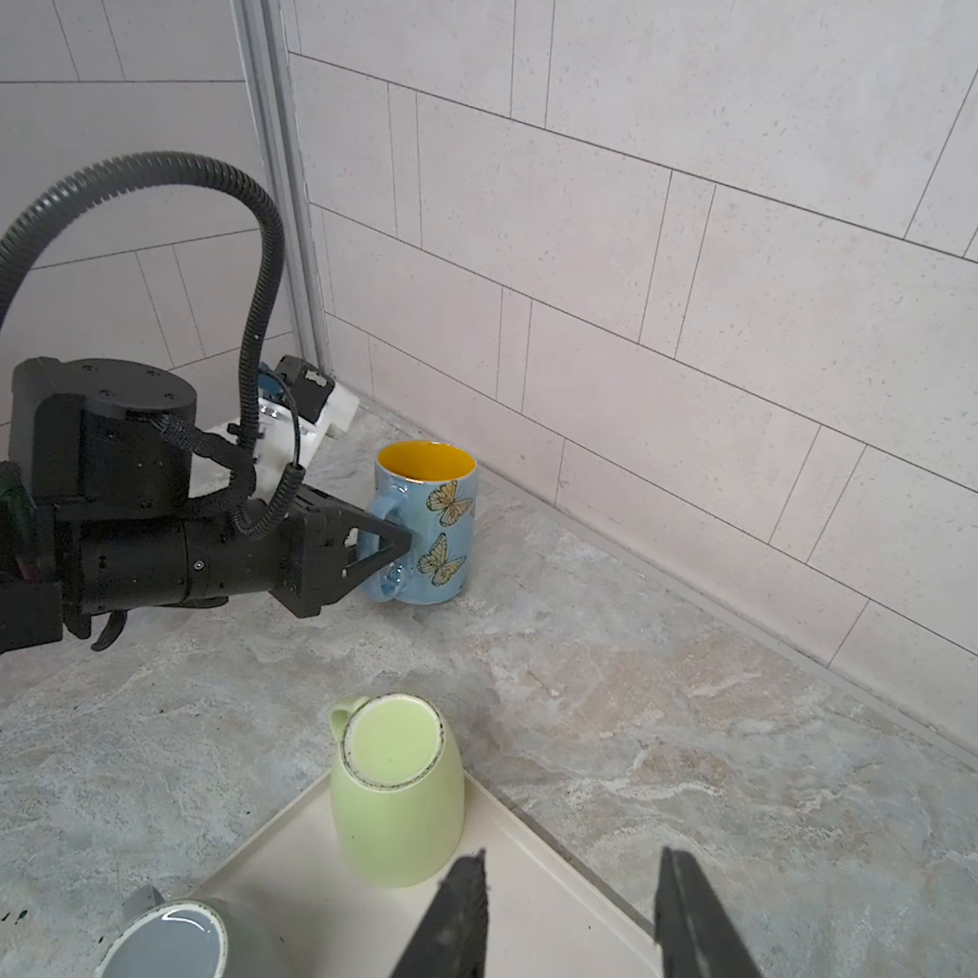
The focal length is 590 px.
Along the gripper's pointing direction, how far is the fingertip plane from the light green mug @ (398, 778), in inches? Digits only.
6.9

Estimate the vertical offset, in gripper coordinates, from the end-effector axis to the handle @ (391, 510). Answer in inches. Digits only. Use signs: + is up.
-3.9

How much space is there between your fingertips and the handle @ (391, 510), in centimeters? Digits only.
41.0

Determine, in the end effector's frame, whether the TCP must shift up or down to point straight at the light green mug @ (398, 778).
down

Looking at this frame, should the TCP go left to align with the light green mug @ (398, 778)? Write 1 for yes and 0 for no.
1

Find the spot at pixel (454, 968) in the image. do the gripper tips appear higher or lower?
higher

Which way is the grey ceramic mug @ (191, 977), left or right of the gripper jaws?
left

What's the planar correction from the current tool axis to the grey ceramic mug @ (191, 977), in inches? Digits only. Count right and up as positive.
(-6.3, -7.0)

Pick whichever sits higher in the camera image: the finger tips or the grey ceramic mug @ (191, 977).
the finger tips

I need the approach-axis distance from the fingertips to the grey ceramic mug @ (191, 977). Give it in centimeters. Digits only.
9.0

